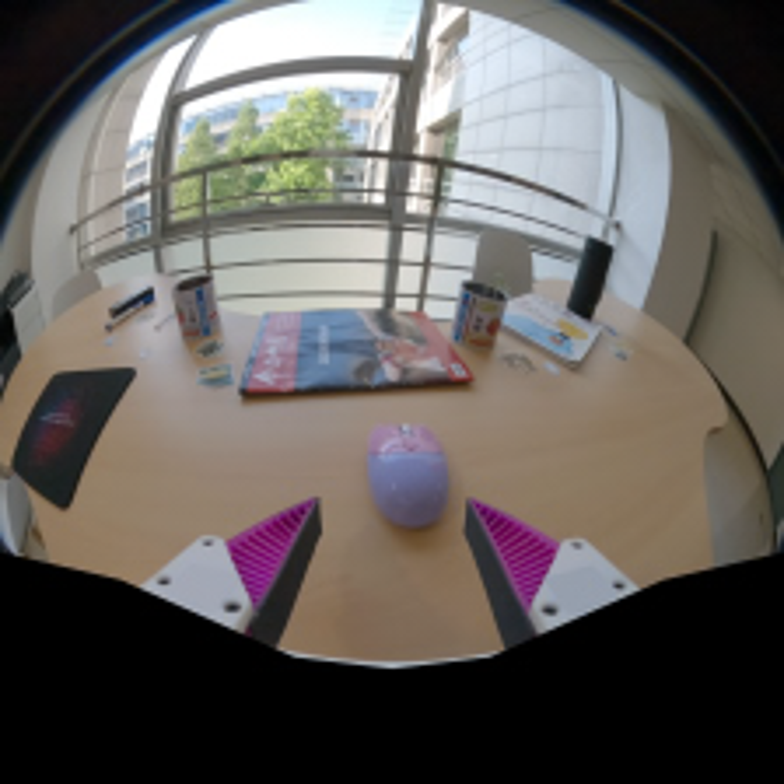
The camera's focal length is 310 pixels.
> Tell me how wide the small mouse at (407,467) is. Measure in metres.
0.056 metres
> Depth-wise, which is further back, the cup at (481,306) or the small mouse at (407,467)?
The cup
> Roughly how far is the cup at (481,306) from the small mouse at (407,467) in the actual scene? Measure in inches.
10.8 inches
